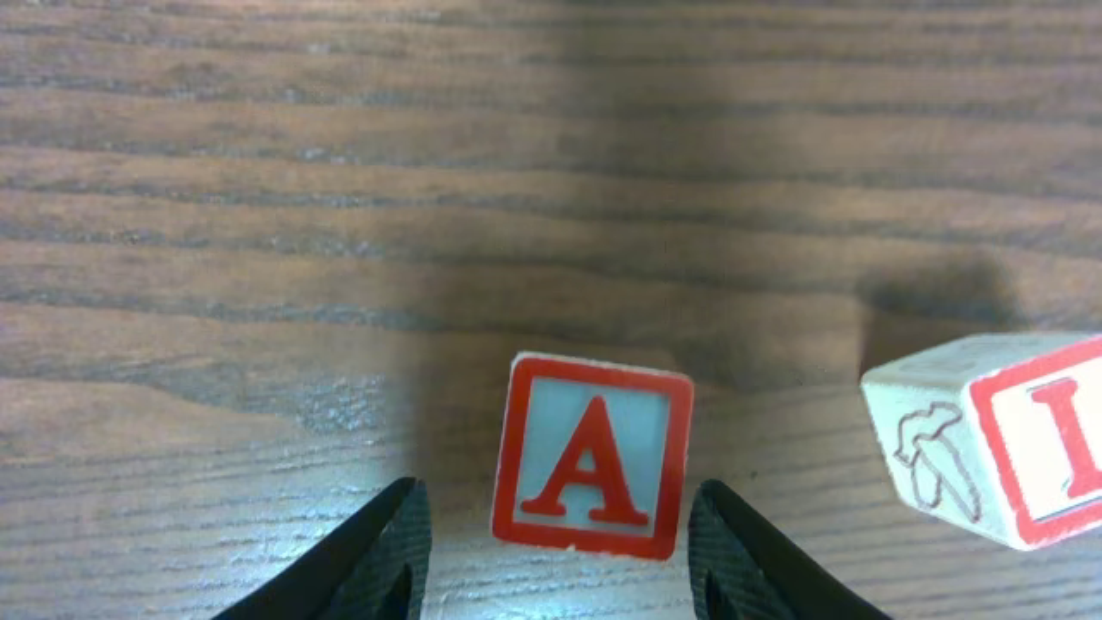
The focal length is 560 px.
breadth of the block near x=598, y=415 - 28 mm
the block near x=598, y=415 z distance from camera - 85 mm
